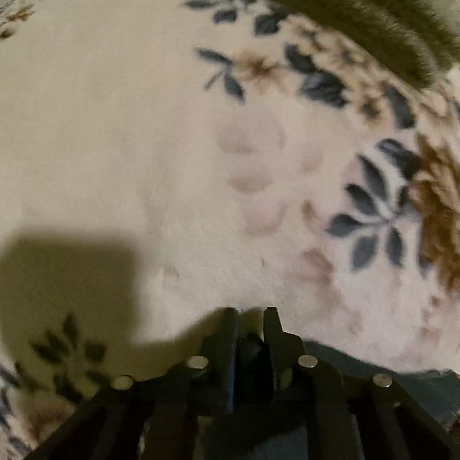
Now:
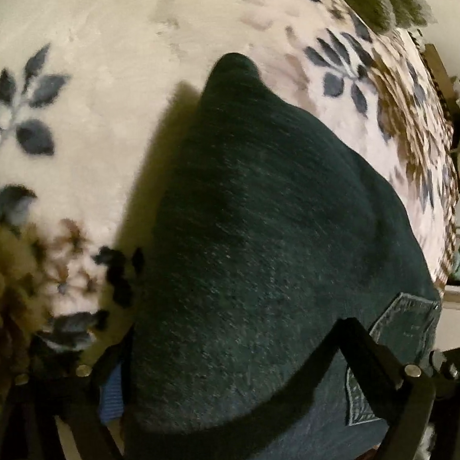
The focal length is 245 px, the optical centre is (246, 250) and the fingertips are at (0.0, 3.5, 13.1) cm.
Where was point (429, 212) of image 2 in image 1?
out of view
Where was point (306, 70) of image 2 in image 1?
[330, 256]
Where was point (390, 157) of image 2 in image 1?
[426, 289]
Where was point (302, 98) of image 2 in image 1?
[325, 294]
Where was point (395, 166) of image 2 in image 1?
[431, 295]
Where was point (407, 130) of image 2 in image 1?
[453, 230]
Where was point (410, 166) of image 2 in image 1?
[452, 273]
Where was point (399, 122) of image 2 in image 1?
[444, 232]
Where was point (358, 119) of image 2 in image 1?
[391, 276]
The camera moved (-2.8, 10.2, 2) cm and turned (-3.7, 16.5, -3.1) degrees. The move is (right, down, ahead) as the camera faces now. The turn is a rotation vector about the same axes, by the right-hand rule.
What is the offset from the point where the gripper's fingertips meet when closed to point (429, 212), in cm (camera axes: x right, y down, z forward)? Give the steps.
Same point in image 1: out of view, so can't triangulate
Depth: about 23.5 cm
Right of the camera: about 22.4 cm
Down from the camera: about -4.7 cm
From the fingertips = (right, down, depth) - fingertips = (22.4, -4.7, 23.5) - (0.0, 3.5, 13.1) = (22.4, -8.2, 10.4) cm
Would the fingertips close on that exact spot? no
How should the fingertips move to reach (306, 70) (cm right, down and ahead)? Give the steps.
Same point in image 1: (330, 256)
Lens distortion: too large to triangulate
Depth: about 11.1 cm
Right of the camera: about 3.5 cm
Down from the camera: about -10.5 cm
From the fingertips = (right, down, depth) - fingertips = (3.5, -10.5, 11.1) - (0.0, 3.5, 13.1) = (3.5, -14.0, -2.0) cm
Would the fingertips close on that exact spot? no
